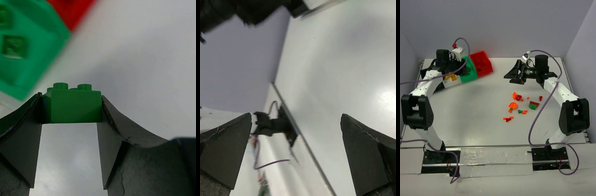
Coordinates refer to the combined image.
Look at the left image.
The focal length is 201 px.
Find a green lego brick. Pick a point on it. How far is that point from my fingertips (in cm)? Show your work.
Where the fingertips would meet: pixel (70, 98), depth ≈ 14.9 cm
Green lego brick: pixel (71, 103), depth ≈ 11.8 cm
Forward = object depth − fingertip depth = 11.8 − 14.9 = -3.1 cm
Right of the fingertips ≈ 0.2 cm
Down from the fingertips ≈ -0.1 cm
Total distance = √(forward² + right² + down²) = √((-3.1)² + 0.2² + (-0.1)²) = 3.1 cm
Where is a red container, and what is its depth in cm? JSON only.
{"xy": [85, 6], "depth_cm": 29.9}
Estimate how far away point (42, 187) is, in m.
0.30
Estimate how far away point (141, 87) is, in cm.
32.7
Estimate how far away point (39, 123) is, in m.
0.13
